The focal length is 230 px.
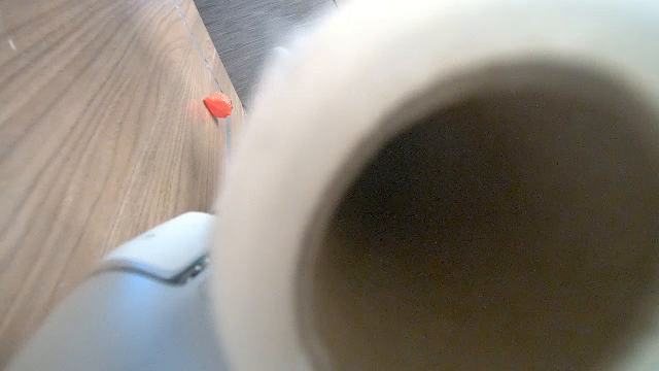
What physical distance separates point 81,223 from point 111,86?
0.126m

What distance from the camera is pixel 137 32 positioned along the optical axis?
26.8 cm

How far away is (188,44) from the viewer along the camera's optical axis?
17.55 inches

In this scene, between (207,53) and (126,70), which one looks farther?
(207,53)

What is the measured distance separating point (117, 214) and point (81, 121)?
0.063 meters

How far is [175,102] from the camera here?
0.992ft

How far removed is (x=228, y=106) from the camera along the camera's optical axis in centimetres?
44.4

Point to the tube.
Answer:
(454,196)

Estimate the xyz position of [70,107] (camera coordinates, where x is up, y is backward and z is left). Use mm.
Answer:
(52, -149, 172)

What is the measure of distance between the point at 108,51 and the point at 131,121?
63 millimetres

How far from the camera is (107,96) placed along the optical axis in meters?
0.185

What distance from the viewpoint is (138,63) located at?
247mm

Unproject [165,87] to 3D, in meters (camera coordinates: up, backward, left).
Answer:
(0.124, -0.288, 0.212)

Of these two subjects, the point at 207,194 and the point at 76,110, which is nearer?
the point at 76,110

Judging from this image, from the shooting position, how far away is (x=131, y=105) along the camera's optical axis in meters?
0.211

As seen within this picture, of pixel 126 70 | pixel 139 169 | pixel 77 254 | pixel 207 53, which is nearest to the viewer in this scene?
pixel 77 254

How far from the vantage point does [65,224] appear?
12.3cm
